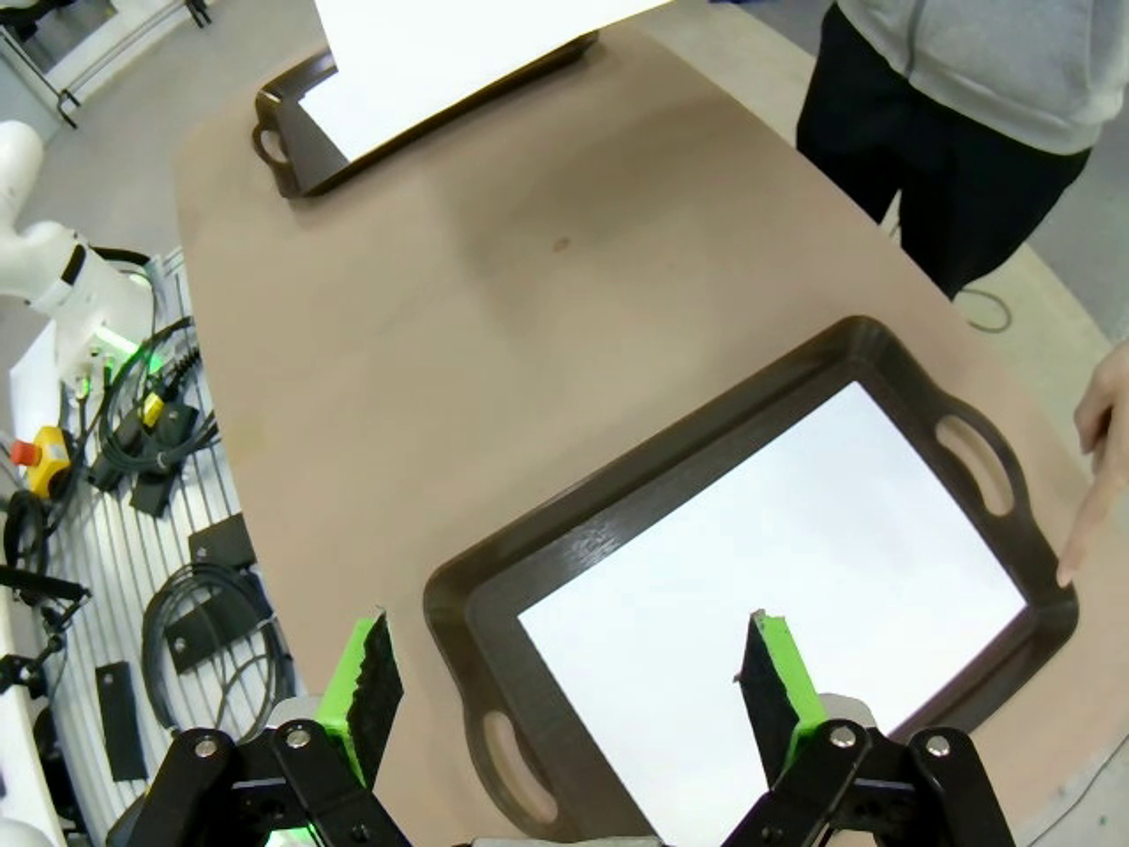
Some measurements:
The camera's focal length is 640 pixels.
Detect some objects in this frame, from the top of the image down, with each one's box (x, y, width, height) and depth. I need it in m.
brown serving tray: [252, 34, 346, 165], 0.651 m
brown serving tray: [423, 318, 655, 524], 0.432 m
white paper sheet: [520, 385, 503, 462], 0.382 m

